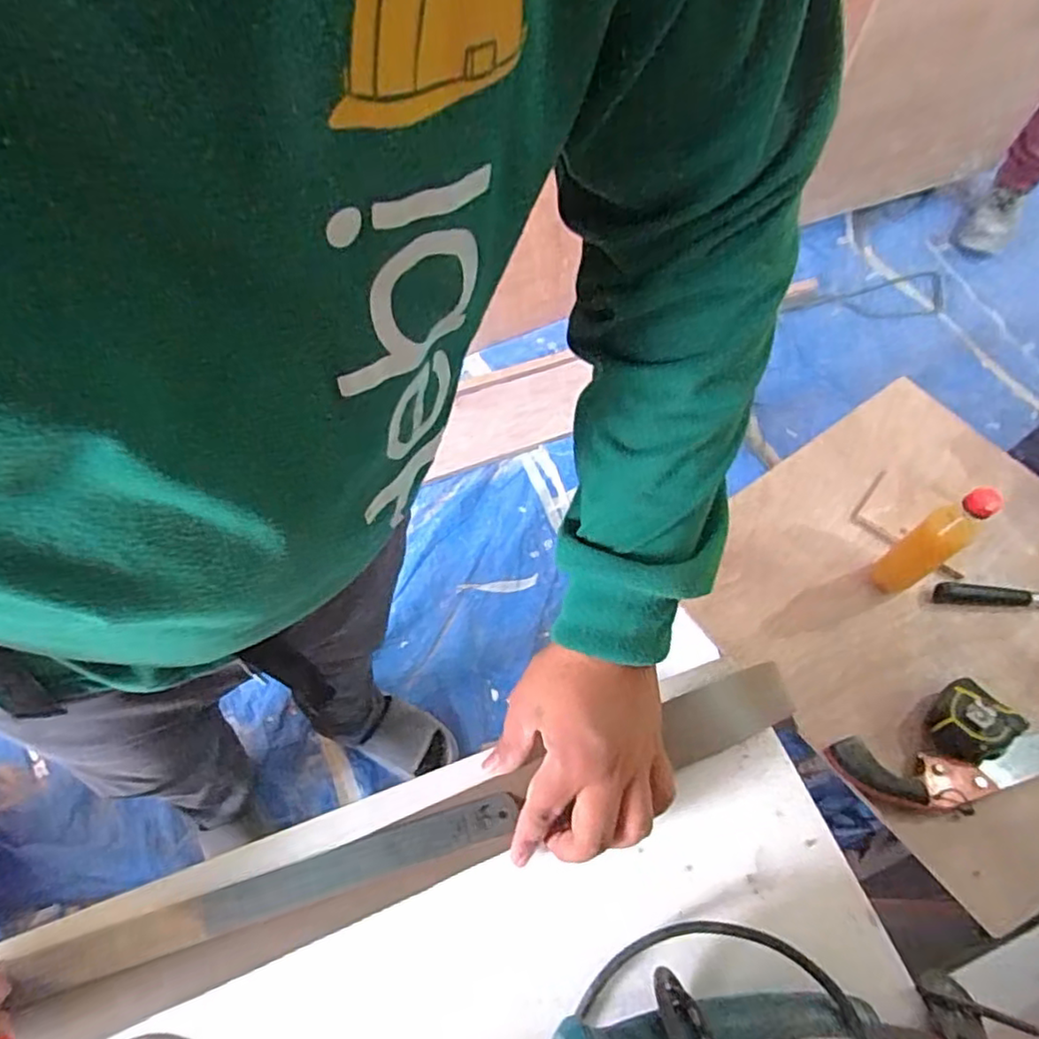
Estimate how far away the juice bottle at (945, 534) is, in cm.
77.4
